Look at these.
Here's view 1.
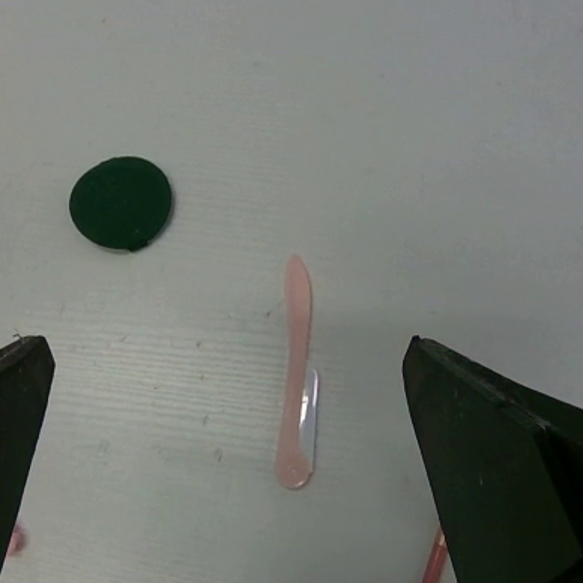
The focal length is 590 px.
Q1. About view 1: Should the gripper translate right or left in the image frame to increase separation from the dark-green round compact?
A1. right

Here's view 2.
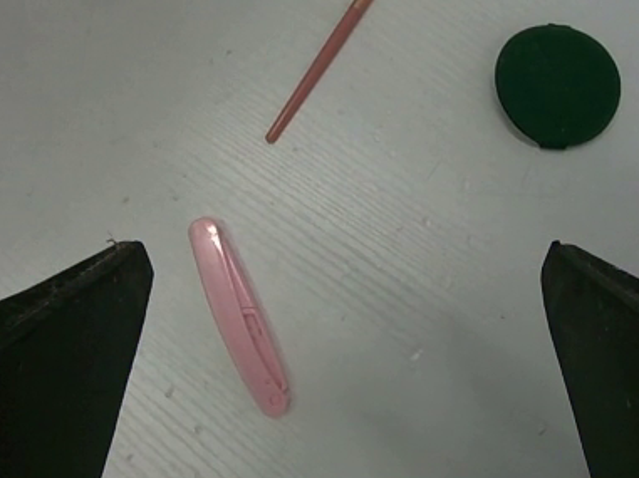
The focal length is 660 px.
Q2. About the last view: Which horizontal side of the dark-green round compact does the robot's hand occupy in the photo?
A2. left

